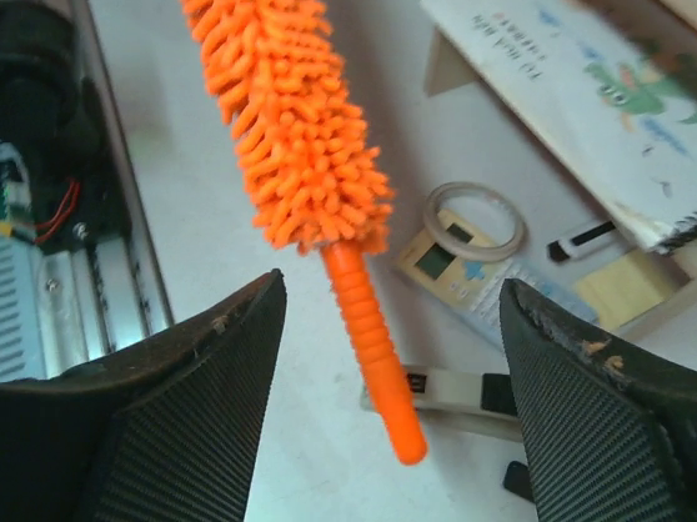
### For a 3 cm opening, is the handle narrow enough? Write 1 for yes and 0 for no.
1

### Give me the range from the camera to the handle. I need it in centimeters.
24.4 cm

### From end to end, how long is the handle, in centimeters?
11.4 cm

